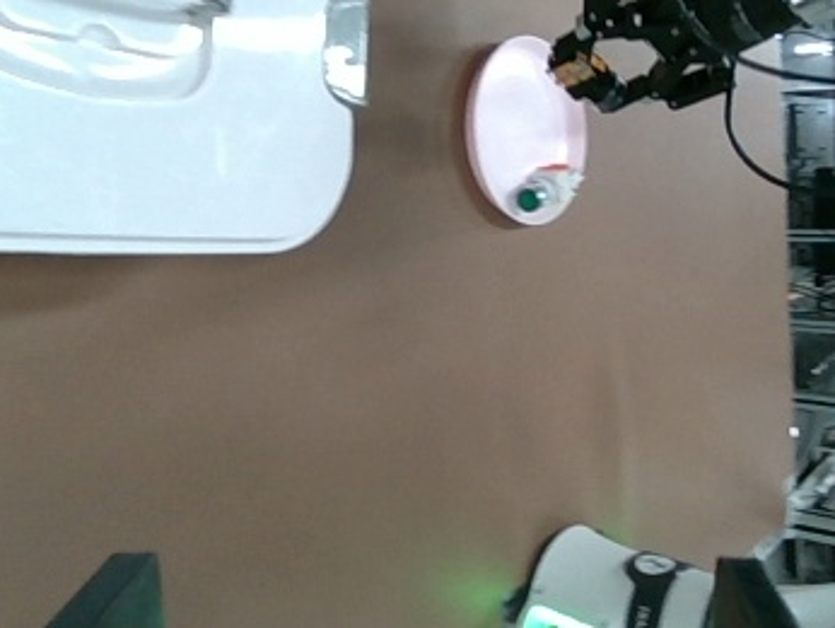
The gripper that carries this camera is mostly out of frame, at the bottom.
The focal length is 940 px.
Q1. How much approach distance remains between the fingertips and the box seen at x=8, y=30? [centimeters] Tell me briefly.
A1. 24.4 centimeters.

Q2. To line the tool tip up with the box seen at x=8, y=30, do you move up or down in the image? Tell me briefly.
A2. Up, in the image.

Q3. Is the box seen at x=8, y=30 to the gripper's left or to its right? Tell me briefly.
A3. That's left.

